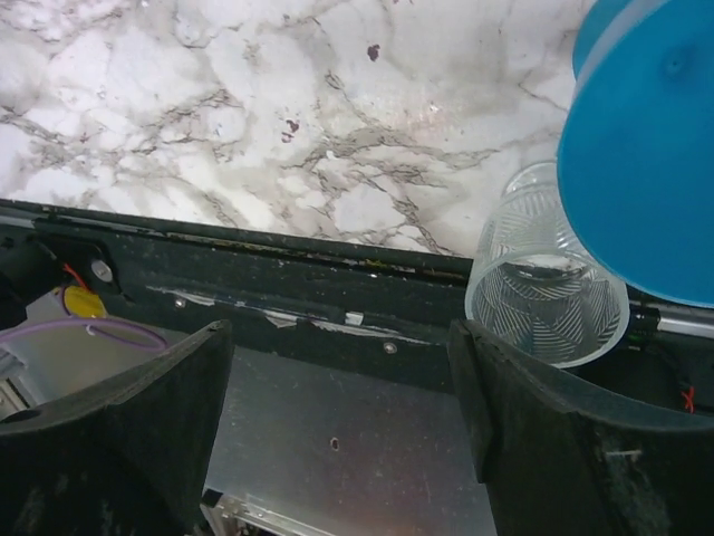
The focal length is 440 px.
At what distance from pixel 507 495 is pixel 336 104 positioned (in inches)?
10.22

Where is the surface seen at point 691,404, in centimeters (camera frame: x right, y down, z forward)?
(23.9, 9.7, 31.2)

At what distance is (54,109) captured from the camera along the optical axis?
1.281 feet

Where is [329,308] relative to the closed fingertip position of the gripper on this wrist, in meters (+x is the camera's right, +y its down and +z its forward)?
(-0.023, 0.015, 0.256)

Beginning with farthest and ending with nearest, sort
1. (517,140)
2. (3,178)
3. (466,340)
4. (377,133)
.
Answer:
(3,178), (377,133), (517,140), (466,340)

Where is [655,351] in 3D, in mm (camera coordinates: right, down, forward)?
(197, 53, 289)

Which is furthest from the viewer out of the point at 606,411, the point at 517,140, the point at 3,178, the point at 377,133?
the point at 3,178

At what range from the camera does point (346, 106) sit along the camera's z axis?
0.292m

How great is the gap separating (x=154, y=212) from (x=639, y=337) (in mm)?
420

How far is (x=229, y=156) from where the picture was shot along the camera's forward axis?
350mm

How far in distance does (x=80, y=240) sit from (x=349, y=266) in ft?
1.043

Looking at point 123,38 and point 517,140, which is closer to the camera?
point 517,140

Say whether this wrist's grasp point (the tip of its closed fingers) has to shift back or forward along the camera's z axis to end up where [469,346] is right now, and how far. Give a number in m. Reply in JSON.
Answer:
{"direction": "back", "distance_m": 0.021}

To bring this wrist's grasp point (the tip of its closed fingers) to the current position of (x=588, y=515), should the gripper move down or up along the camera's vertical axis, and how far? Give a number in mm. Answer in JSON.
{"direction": "down", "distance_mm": 17}

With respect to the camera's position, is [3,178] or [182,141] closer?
[182,141]

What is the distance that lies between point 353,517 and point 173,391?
0.614 m

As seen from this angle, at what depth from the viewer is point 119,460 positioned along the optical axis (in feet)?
0.258

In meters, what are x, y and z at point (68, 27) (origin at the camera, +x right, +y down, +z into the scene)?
(-0.227, -0.189, 0.336)

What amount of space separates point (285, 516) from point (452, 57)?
716 millimetres

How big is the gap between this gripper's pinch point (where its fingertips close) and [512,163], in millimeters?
183

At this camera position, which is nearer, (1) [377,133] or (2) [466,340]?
(2) [466,340]

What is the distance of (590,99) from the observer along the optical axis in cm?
9.9

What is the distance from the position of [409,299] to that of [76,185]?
0.355m

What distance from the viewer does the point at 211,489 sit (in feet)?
2.484

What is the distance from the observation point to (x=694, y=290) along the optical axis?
0.372 ft

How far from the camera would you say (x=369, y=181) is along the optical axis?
31.7 centimetres

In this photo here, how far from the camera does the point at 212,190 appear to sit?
0.376 m
